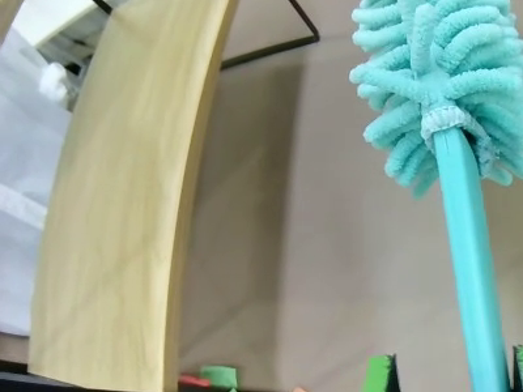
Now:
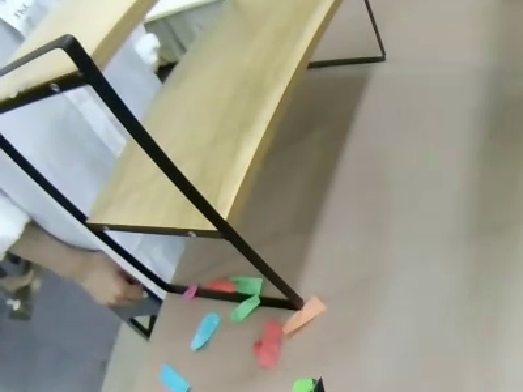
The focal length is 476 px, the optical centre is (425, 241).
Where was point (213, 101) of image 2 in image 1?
[109, 194]
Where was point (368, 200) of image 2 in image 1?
[333, 250]
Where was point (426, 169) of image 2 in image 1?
[397, 196]
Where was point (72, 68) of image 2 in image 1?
out of view
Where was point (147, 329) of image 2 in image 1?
hidden
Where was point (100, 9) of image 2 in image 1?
out of view
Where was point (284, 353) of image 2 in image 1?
out of view
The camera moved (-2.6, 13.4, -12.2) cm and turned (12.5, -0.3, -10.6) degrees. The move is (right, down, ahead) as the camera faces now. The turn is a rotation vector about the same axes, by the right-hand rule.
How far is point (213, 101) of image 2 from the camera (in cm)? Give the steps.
Same point in image 1: (109, 194)
Lens distortion: too large to triangulate
Depth by eye: about 45.0 cm
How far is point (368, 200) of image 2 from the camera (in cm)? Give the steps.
Same point in image 1: (333, 250)
Lens distortion: small
Corrected for the turn = (333, 250) rotated by (-12.5, 0.3, 10.6) degrees = (324, 338)
Shift in y = 338 - 200 = 138 px
Pixels from centre = 338 - 241 = 97 px
Depth = (focal length * move down - pixels from centre * move ahead) / shift = (476 * 13.4 - 97 * (-12.2)) / 138 = (6378.4 - (-1183.4)) / 138 = 7561.8 / 138 = 54.8 cm
